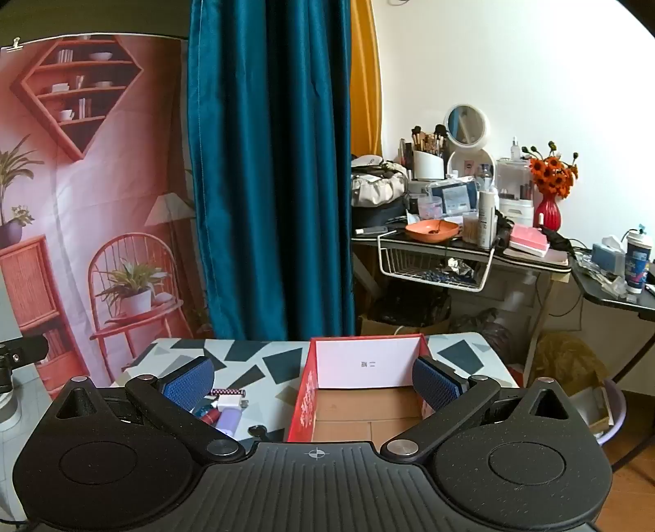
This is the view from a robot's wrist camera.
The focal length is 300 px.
Estimate the real-world distance between the cluttered dressing table at (470, 245) and the lilac cylinder at (229, 421). Give it in inches.
Answer: 29.6 inches
Say which is nearer to the lens: the lilac cylinder at (229, 421) or the cluttered dressing table at (470, 245).
Answer: the lilac cylinder
How far off is the point at (199, 316) from the point at (459, 222)? Give it in inches.
Answer: 47.3 inches
Looking at this photo, is the point at (284, 397) farther from the camera than the point at (122, 291)?
Answer: nope
